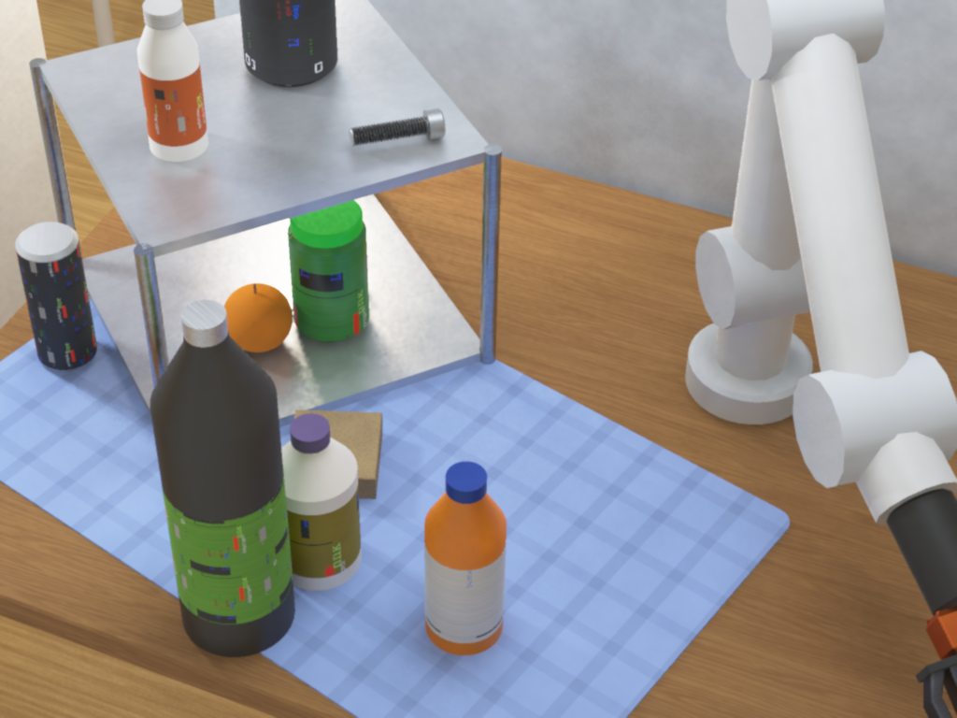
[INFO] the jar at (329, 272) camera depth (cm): 157
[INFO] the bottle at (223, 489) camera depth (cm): 126
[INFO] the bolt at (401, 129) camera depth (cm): 147
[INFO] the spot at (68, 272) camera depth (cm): 154
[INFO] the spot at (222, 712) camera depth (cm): 211
